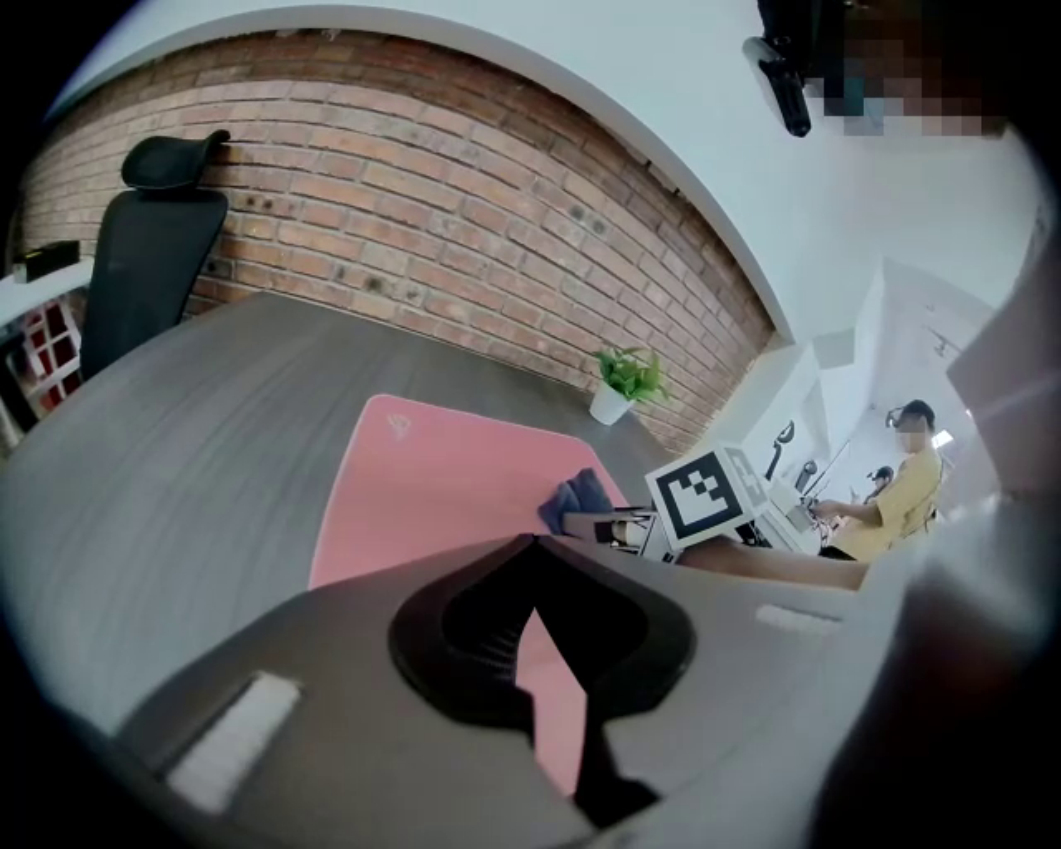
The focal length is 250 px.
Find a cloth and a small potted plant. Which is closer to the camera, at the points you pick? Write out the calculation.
Cloth: pixel (584, 493), depth ≈ 29.3 cm
Small potted plant: pixel (627, 382), depth ≈ 61.0 cm
Comparison: 29.3 < 61.0
Answer: cloth
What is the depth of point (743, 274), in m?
0.720
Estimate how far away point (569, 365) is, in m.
0.766
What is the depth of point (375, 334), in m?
0.486
